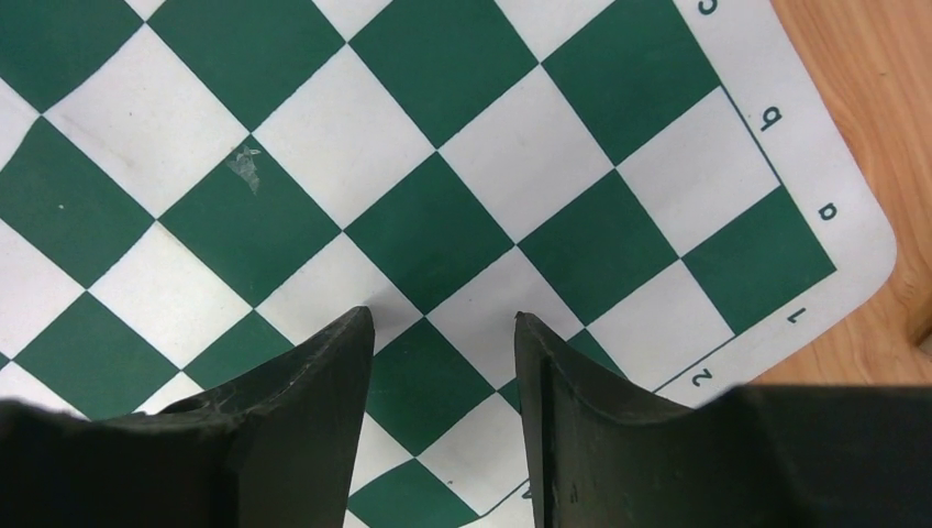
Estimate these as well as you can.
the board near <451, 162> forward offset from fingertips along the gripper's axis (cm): 3
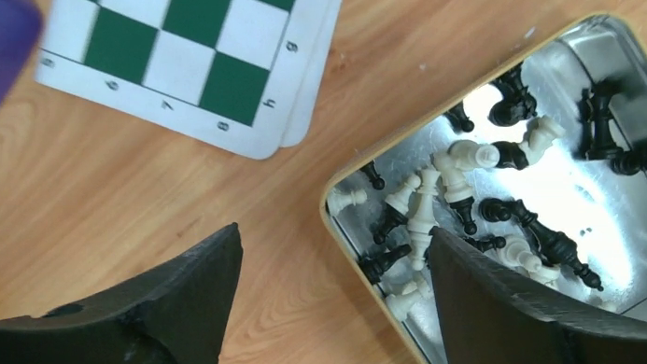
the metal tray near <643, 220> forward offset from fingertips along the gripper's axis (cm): 7
